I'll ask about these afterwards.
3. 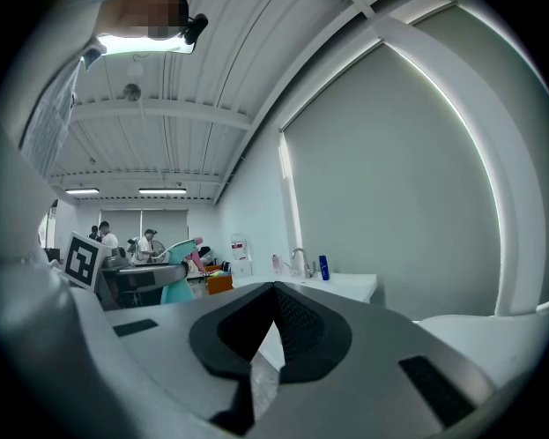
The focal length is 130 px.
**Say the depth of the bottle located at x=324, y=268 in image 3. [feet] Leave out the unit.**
2.9

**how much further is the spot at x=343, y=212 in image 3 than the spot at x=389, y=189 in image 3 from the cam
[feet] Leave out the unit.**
1.0

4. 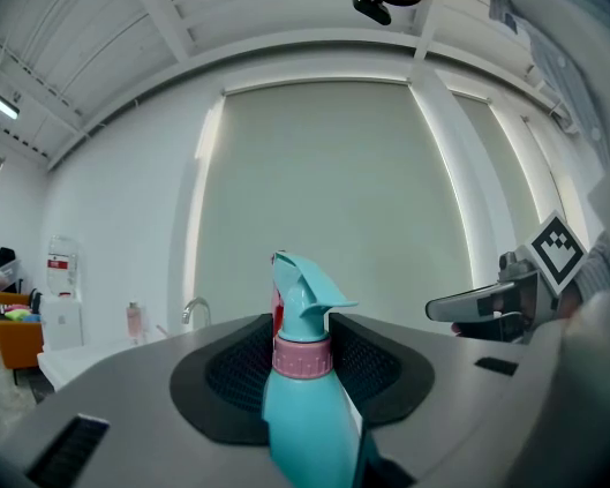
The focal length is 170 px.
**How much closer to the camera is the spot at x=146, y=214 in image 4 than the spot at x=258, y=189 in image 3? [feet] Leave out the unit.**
3.7

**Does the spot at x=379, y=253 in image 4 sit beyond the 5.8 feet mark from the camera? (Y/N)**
N

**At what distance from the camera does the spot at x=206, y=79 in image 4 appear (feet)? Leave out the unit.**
3.1

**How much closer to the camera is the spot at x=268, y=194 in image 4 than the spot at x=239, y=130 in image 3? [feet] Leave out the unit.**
3.4

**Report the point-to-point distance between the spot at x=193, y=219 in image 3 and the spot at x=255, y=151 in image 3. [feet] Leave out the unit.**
12.4

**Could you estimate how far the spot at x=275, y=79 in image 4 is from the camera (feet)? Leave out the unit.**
3.3

